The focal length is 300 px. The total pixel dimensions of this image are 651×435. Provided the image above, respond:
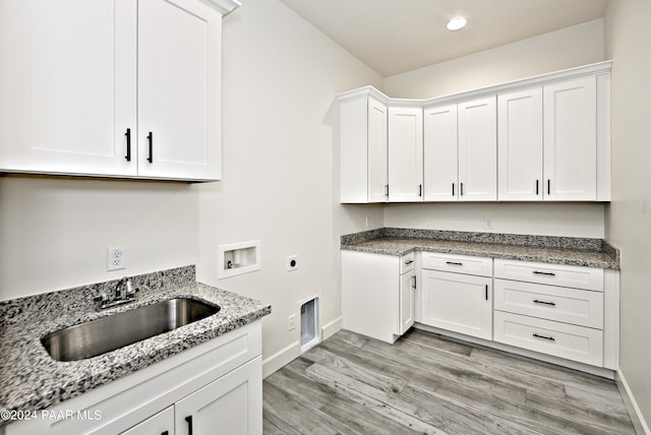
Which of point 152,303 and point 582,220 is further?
point 582,220

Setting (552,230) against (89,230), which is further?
(552,230)

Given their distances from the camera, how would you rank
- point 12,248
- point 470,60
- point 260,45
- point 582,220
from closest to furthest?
point 12,248
point 260,45
point 582,220
point 470,60

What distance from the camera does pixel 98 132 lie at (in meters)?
1.21

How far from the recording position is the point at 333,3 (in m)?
2.44

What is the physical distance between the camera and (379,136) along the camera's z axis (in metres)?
3.12

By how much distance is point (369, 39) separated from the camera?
2.99 metres

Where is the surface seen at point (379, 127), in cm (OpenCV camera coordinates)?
(56, -92, 312)

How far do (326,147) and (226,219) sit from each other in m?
1.33

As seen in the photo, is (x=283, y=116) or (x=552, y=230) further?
(x=552, y=230)

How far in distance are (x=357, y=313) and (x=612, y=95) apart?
2.81 m

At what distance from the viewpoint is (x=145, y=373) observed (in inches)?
40.8

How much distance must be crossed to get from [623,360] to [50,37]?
3.61 meters

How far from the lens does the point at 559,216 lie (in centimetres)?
291

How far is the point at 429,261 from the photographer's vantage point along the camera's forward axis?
303cm

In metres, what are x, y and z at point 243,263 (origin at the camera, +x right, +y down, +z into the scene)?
(-0.60, 0.34, 2.21)

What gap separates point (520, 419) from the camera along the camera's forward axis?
1.86m

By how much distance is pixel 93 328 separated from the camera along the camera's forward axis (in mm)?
1324

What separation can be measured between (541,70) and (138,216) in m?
3.68

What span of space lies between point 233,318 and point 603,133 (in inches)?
121

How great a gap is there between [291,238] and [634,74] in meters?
2.52

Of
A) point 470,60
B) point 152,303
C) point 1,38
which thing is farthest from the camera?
point 470,60

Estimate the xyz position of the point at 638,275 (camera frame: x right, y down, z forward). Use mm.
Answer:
(1839, 344, 1785)
